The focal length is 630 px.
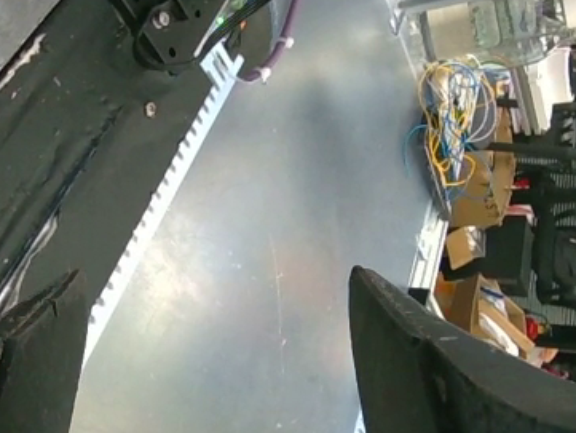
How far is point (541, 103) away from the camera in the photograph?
4.284 ft

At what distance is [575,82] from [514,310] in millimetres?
1586

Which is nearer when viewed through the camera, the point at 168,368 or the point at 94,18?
the point at 94,18

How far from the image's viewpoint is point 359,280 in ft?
0.47

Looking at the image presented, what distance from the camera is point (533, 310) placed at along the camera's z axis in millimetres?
4160

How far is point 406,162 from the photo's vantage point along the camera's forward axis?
743 millimetres

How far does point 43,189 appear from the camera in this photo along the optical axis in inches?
11.86

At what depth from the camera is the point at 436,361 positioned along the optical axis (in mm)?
95

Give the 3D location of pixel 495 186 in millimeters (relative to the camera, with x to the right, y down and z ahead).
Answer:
(901, -133, 2836)

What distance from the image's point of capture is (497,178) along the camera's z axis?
288.2 centimetres

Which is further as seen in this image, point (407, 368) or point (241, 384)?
point (241, 384)

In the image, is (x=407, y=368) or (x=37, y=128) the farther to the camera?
(x=37, y=128)

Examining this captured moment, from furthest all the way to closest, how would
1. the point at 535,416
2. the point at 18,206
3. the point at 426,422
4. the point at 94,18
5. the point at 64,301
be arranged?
the point at 94,18
the point at 18,206
the point at 64,301
the point at 426,422
the point at 535,416

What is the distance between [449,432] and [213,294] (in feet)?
1.11

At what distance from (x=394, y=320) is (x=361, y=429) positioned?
0.55m

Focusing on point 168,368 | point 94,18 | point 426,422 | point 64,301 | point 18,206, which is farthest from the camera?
point 168,368

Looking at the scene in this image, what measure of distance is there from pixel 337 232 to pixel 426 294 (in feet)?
0.66

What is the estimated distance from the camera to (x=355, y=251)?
24.16 inches

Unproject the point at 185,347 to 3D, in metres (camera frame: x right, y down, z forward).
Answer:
(-0.065, 0.083, 0.392)

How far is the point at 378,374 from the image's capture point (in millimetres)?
124

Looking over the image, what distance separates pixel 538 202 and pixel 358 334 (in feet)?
14.33

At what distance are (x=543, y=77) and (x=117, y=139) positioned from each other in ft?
3.69

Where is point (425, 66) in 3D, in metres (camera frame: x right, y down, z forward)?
(0.171, -0.188, 0.803)
